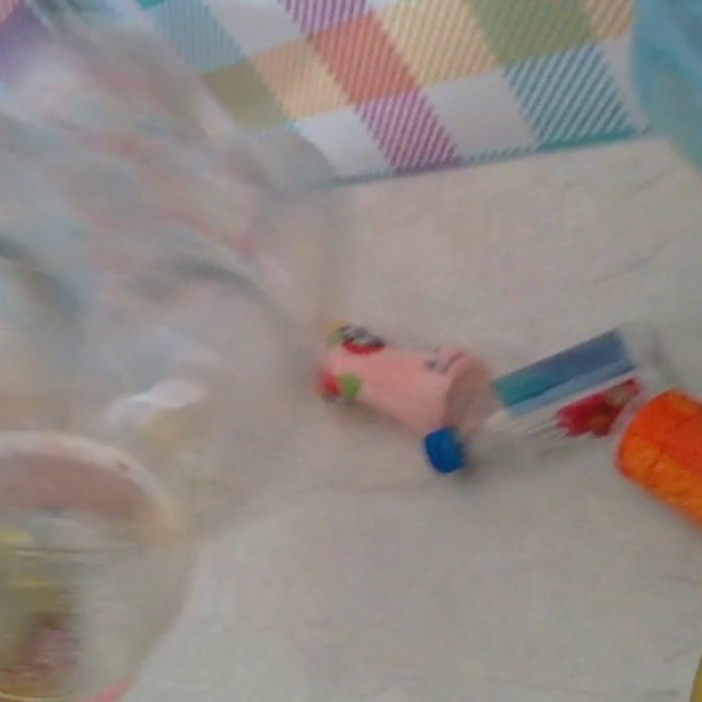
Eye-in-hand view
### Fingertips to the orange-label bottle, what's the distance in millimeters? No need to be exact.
365mm.

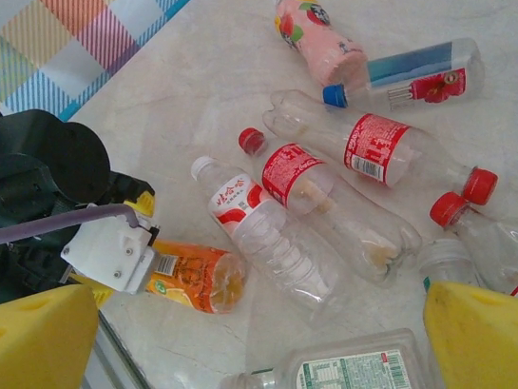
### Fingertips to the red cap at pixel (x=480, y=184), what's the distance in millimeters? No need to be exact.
287mm.

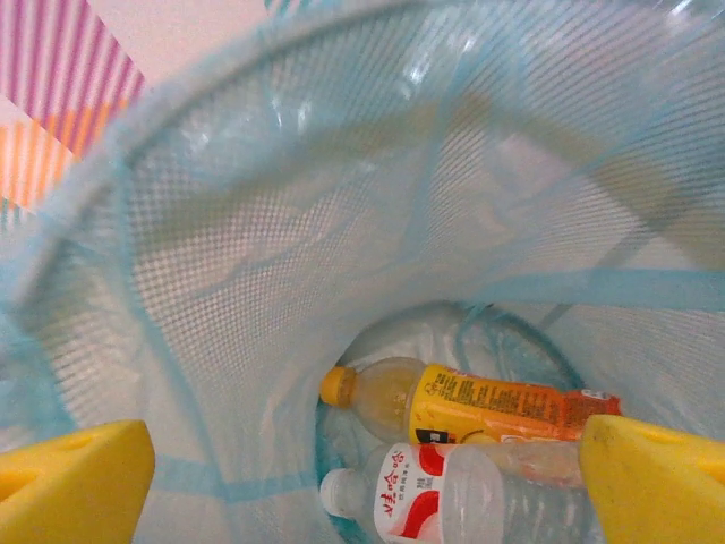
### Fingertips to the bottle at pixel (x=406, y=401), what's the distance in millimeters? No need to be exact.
223mm.

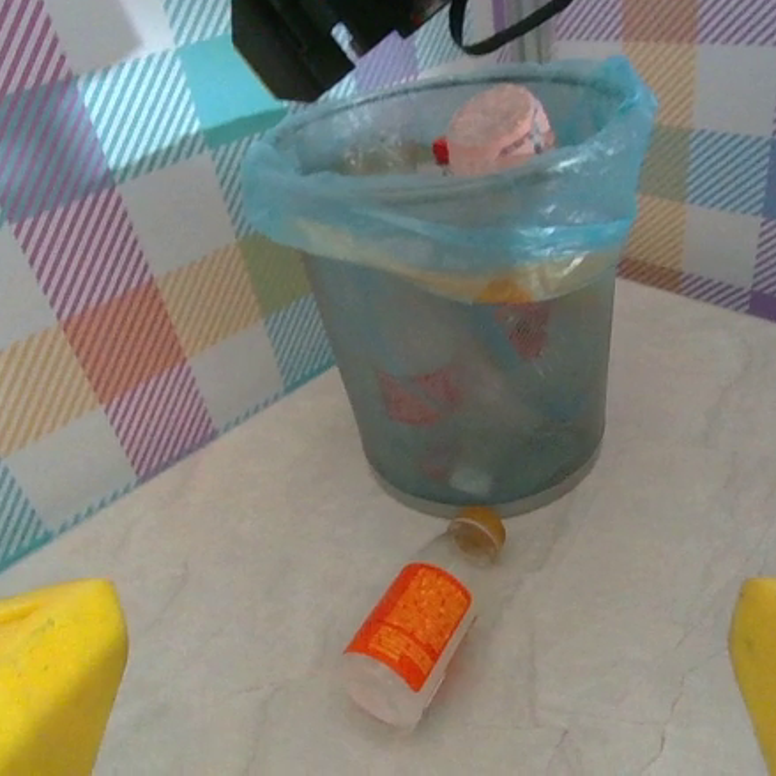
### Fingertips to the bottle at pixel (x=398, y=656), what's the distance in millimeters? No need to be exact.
327mm.

